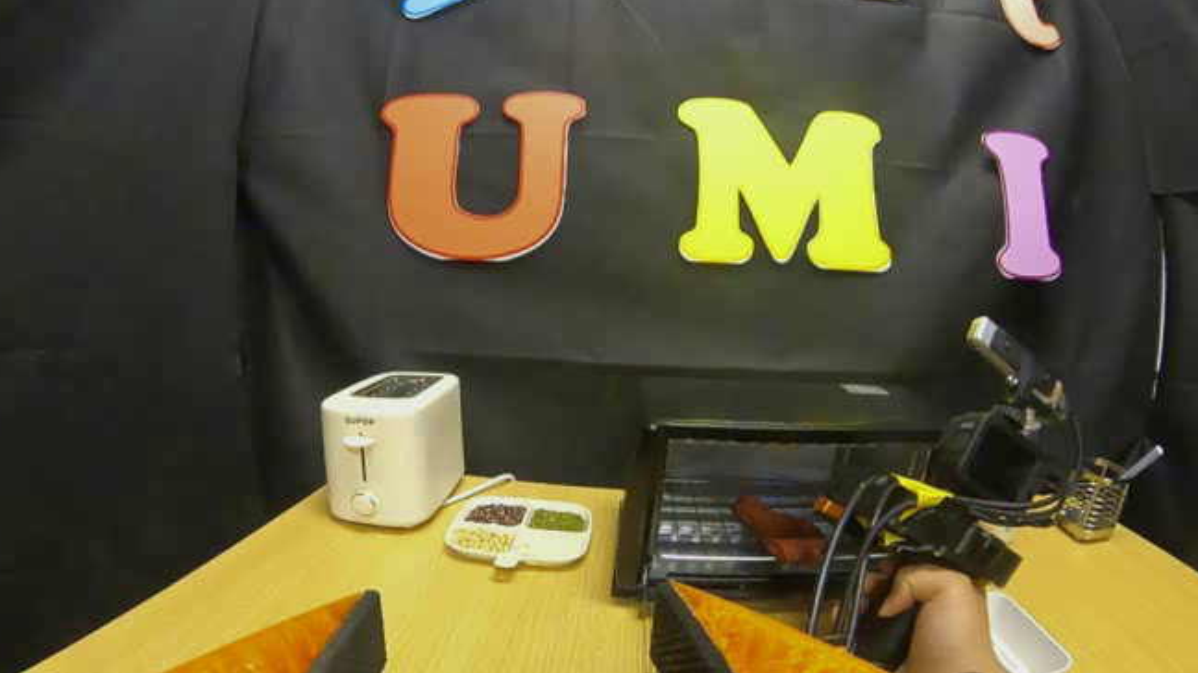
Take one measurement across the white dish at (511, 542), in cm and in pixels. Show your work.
Actual size: about 15.3 cm
Edge pixels: (444, 532), (590, 532)
Size in pixels = 590 - 444 = 146 px
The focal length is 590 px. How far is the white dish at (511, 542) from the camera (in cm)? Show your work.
Distance from the camera = focal length * actual size / size in pixels = 590 * 15.3 / 146 = 61.8 cm
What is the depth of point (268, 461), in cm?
96.6
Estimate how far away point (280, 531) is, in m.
0.582
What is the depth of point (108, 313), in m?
0.657
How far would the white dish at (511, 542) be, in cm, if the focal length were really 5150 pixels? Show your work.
Distance from the camera = focal length * actual size / size in pixels = 5150 * 15.3 / 146 = 539.7 cm
